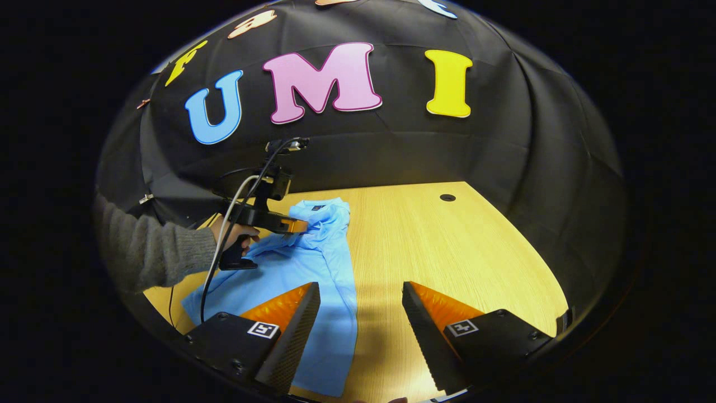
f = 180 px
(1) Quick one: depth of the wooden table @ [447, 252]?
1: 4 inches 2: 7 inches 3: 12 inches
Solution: 3
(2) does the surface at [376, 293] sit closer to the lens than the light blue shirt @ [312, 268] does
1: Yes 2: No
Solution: 1
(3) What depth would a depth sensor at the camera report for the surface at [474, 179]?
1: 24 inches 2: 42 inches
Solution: 1
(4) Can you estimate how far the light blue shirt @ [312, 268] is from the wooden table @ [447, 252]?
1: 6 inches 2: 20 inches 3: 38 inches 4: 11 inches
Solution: 4
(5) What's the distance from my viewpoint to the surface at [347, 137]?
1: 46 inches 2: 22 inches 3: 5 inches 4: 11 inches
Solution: 2
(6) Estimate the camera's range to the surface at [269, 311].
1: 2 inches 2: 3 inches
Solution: 2
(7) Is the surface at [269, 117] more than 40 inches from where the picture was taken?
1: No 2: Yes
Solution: 1
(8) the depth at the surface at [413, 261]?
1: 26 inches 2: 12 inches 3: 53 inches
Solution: 2
